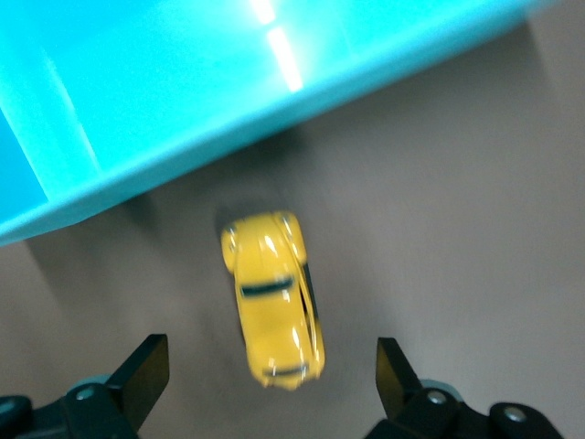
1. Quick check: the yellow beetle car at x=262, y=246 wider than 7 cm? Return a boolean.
False
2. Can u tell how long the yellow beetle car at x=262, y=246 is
9.9 cm.
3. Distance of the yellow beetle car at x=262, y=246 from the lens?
18.9 cm.
